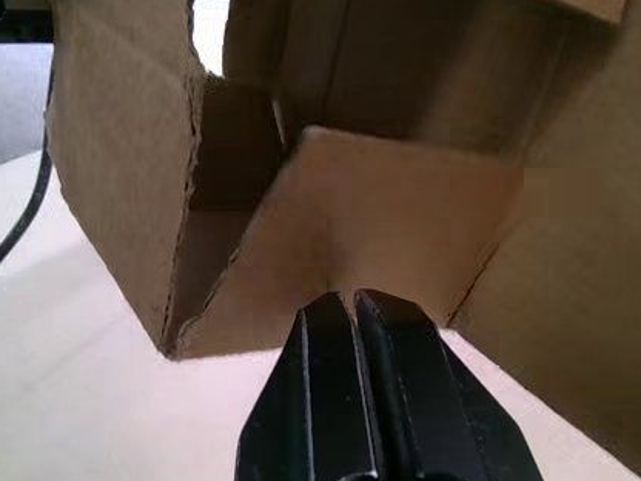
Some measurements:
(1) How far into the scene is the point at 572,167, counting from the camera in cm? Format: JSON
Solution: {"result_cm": 10.6}
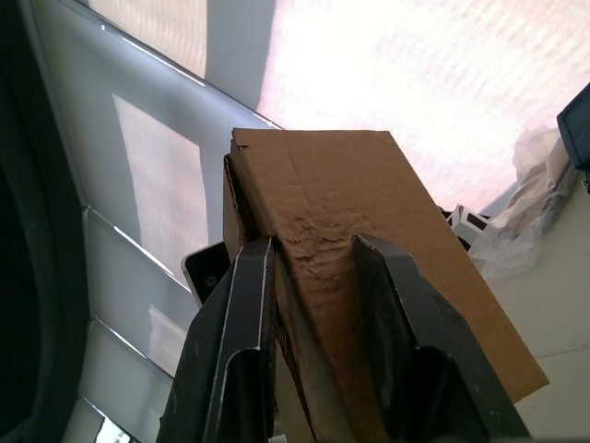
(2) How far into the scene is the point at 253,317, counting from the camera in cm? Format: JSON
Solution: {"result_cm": 6.7}
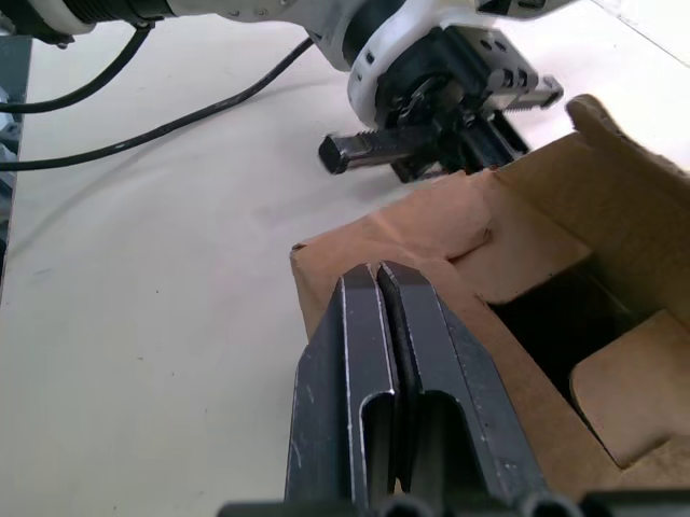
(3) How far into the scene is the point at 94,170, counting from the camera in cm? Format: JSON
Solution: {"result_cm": 24.5}
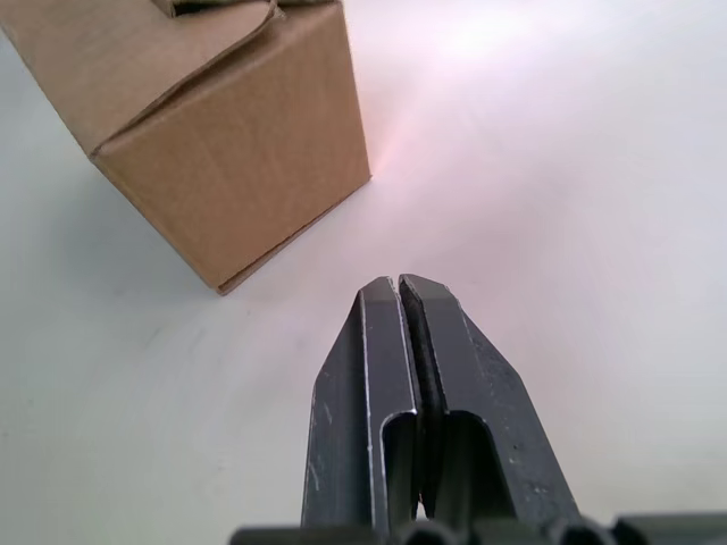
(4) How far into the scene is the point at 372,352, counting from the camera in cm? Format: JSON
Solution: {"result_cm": 6.7}
